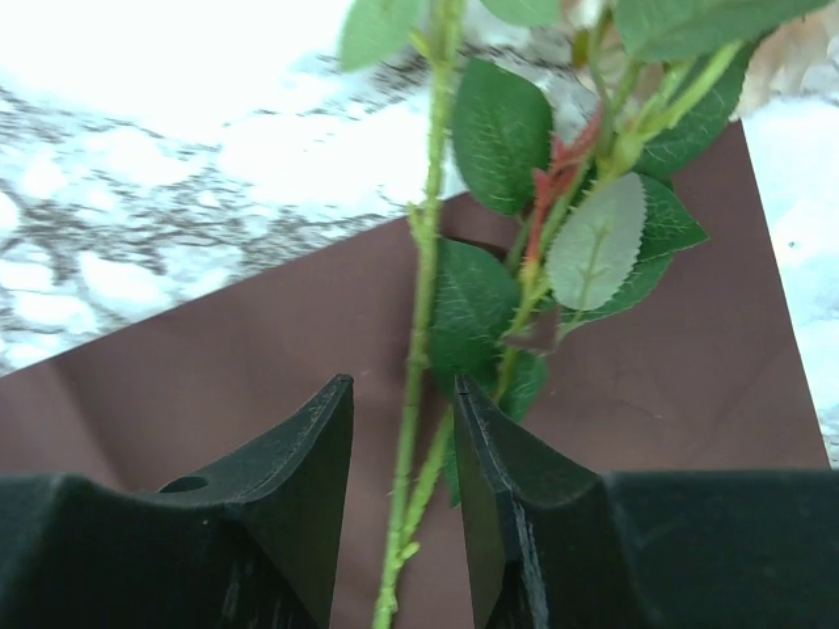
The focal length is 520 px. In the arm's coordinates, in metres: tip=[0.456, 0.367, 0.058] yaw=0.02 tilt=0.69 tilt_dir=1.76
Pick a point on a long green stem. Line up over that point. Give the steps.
Long green stem: pixel (447, 29)
Spot straight below the gripper: (415, 361)
Gap right in the picture ≈ 0.011 m
Gap up in the picture ≈ 0.102 m
Picture right, in the arm's axes = (cos(yaw), sin(yaw)) = (cos(0.02), sin(0.02)) = (1.000, 0.020)
Picture up, in the arm's axes = (-sin(yaw), cos(yaw)) = (-0.020, 1.000)
Move = gap right · picture right + gap up · picture up = 0.011 · (1.000, 0.020) + 0.102 · (-0.020, 1.000) = (0.009, 0.102) m
New position = tip + move = (0.456, 0.367) + (0.009, 0.102) = (0.465, 0.469) m
Distance to move = √(0.009² + 0.102²) = 0.102 m
Lined up to begin with (within 0.02 m)? 0.102 ≥ 0.02, so no
